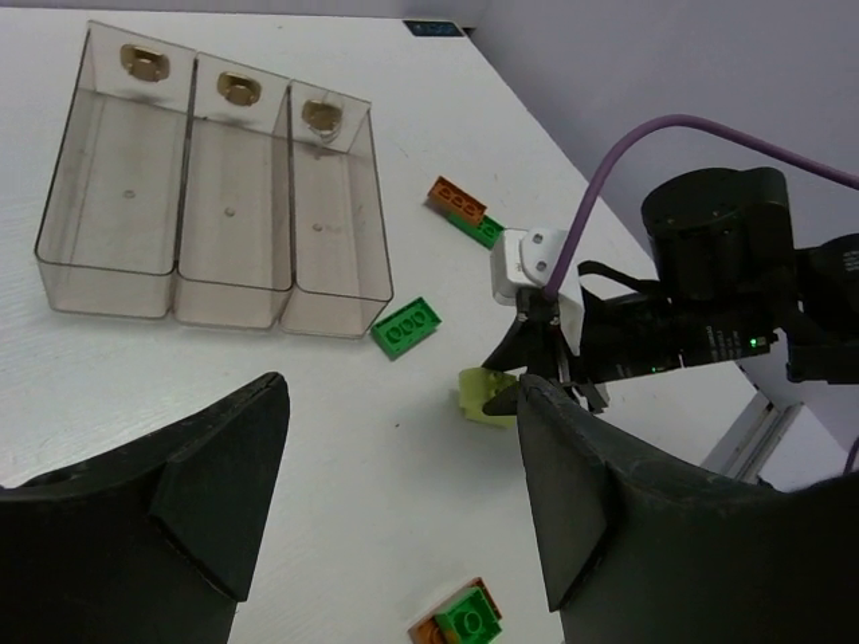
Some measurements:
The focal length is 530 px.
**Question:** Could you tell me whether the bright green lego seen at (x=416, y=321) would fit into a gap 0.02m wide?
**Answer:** No.

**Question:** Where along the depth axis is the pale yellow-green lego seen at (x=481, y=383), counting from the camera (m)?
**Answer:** I'd estimate 0.440m.

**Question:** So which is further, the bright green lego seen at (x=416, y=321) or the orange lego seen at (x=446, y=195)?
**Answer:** The orange lego is farther.

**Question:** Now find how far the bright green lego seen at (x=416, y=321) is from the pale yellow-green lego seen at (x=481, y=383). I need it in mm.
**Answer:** Close to 83mm.

